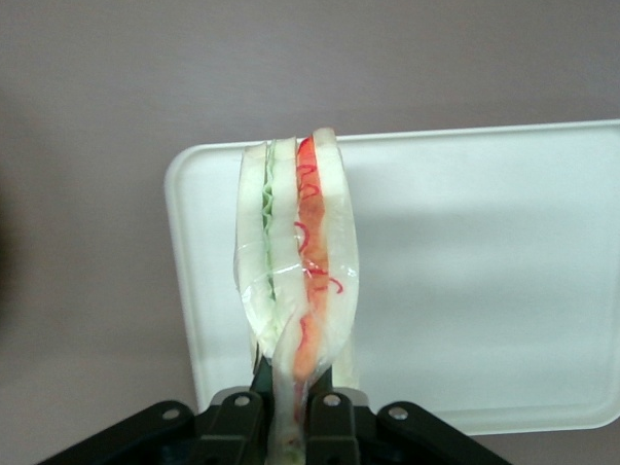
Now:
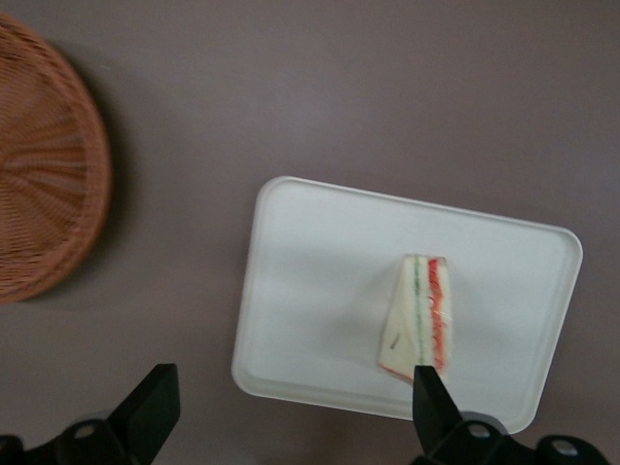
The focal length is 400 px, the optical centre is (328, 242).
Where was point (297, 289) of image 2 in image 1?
hidden
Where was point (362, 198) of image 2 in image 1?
hidden
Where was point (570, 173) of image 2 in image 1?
[617, 29]
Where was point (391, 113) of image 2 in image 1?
[319, 12]
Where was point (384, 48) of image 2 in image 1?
out of view
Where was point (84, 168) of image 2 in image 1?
out of view
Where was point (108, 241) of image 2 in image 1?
out of view
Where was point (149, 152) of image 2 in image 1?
[3, 162]
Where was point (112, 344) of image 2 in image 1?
[45, 420]
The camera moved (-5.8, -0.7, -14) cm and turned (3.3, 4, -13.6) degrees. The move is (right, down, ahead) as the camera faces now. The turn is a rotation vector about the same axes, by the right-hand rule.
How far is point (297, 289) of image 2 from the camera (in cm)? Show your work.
Same point in image 1: hidden, so can't triangulate
Depth ≈ 46.3 cm
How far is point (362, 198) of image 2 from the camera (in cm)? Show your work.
Same point in image 1: hidden, so can't triangulate
Depth ≈ 44.6 cm
